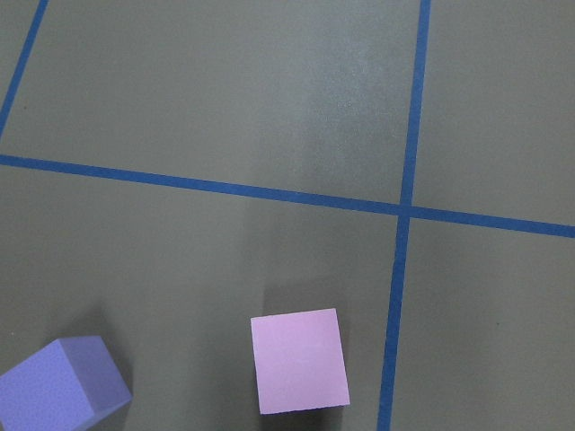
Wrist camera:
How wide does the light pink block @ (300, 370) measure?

58 mm

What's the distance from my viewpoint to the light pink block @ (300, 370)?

270 mm

